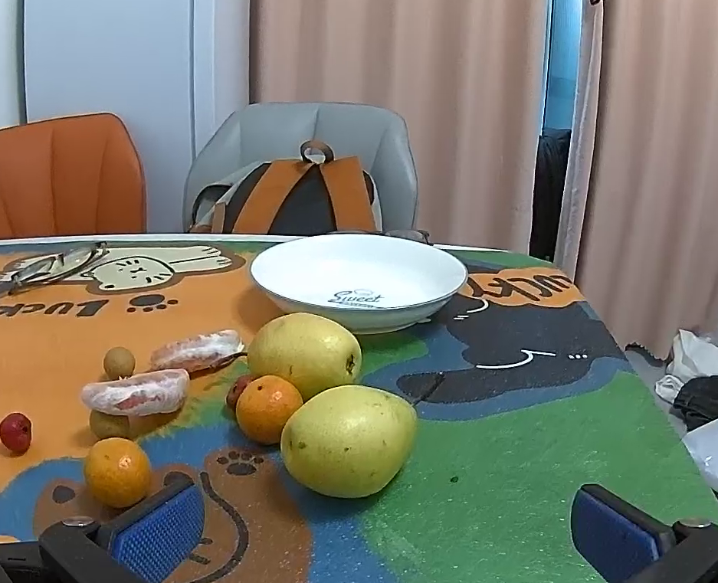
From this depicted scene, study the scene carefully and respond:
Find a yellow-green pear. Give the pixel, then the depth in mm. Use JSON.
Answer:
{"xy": [349, 440], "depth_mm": 278}

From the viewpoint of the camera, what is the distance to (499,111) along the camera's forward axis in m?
1.67

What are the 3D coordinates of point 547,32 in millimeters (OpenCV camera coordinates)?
(559, -802, 1551)

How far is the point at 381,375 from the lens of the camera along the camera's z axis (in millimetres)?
430

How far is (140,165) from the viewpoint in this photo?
1212 millimetres

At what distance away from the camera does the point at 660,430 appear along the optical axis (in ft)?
1.18

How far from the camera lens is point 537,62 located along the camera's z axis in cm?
157.1

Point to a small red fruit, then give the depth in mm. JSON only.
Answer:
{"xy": [15, 430], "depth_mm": 315}

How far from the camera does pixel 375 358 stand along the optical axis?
45.5cm

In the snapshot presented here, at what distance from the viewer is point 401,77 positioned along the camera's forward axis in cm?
166.2

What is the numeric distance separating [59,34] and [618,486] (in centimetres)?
148.2

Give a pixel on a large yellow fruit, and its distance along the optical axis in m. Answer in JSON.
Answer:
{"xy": [303, 356], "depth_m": 0.361}

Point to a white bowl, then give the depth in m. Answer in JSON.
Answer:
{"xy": [359, 281], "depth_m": 0.583}

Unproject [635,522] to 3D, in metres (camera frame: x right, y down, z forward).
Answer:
(0.053, 0.043, 0.094)

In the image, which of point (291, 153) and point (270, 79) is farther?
point (270, 79)

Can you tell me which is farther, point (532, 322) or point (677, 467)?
point (532, 322)

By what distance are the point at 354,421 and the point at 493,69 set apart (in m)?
1.59

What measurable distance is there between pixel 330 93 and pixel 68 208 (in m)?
0.86

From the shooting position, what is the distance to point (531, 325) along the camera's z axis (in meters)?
0.52

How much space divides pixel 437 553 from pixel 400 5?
1653mm

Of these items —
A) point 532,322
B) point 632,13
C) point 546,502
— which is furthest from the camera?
point 632,13
